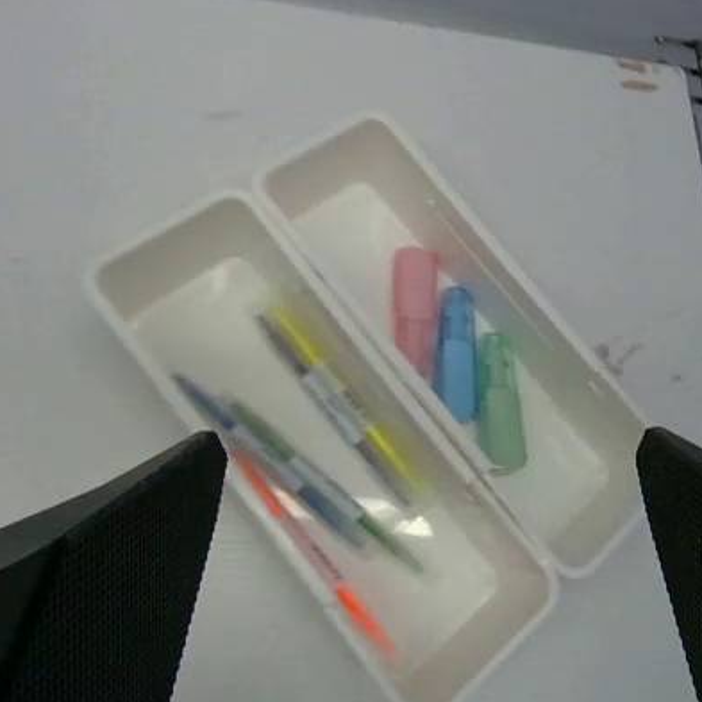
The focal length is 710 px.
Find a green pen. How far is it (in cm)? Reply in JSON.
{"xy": [247, 417], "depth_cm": 38.8}
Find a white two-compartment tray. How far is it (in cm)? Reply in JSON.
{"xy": [358, 193], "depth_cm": 45.4}
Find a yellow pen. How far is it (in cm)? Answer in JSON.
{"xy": [342, 397], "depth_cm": 40.0}
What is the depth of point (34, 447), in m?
0.36
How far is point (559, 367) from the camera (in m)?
0.41
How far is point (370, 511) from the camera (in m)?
0.39
